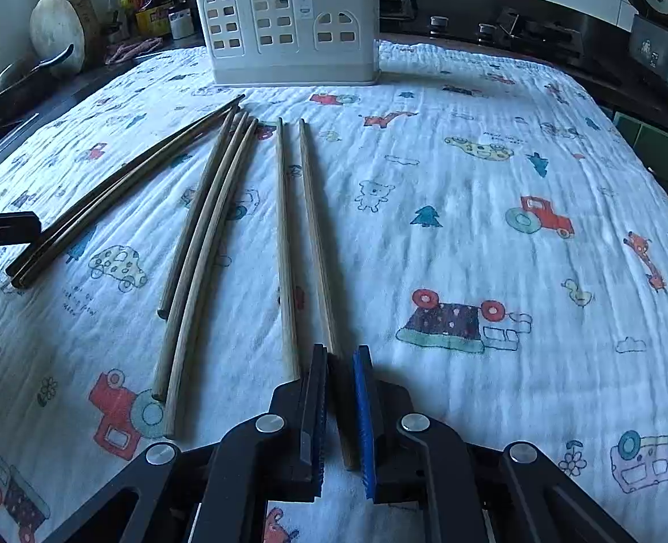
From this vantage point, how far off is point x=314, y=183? The depth is 20.4 centimetres.
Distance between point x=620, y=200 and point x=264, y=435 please They're about 26.8 centimetres apart.
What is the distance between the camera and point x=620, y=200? Close to 19.0 centimetres.
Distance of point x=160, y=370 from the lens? 12.6 centimetres, roughly.
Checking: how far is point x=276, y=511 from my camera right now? Roughly 9.5 centimetres.
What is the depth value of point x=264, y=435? I'd say 7.4 centimetres.
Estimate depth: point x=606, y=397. Roughly 10.8 centimetres.
